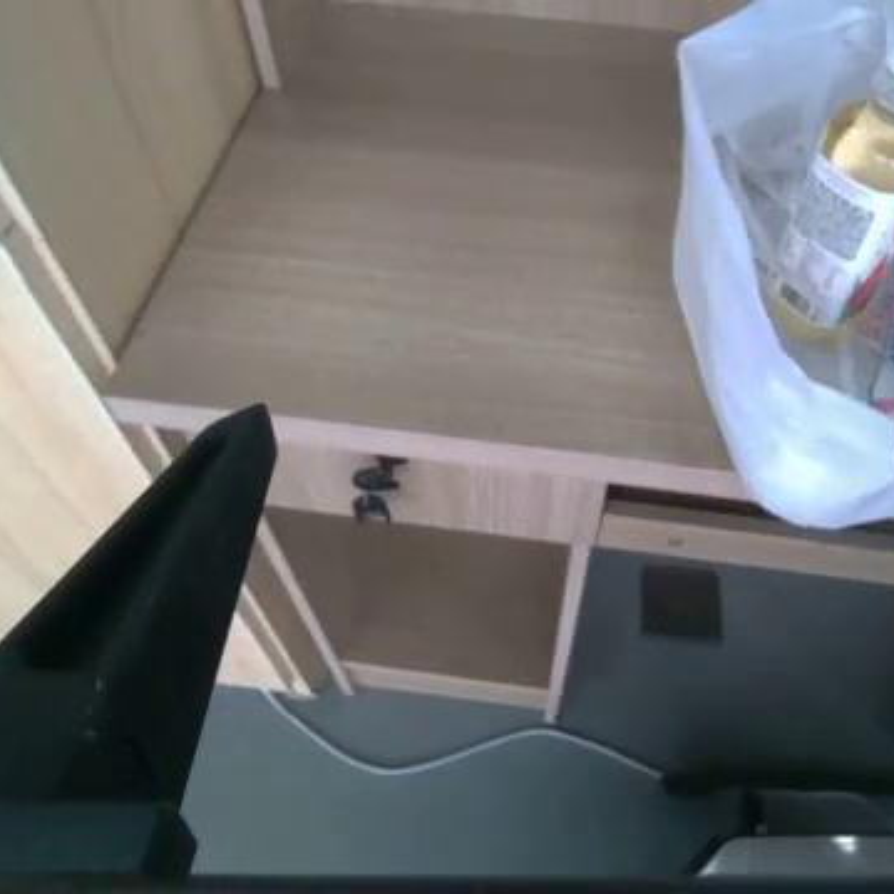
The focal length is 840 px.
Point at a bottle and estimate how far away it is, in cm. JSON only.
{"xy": [887, 135], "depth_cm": 42.2}
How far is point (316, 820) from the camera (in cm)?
102.6
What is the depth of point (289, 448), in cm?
53.6
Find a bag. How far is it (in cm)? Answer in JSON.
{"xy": [783, 63], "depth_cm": 55.4}
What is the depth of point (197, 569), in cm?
10.2
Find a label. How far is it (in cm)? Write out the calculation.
Location: (853, 222)
Edge pixels: (796, 213), (889, 260)
Size in pixels = √((889 − 796)² + (260 − 213)²) = 104 px
True size ≈ 6.0 cm
Distance from the camera = focal length × true size / size in pixels = 840 × 6.0 / 104 = 48.5 cm
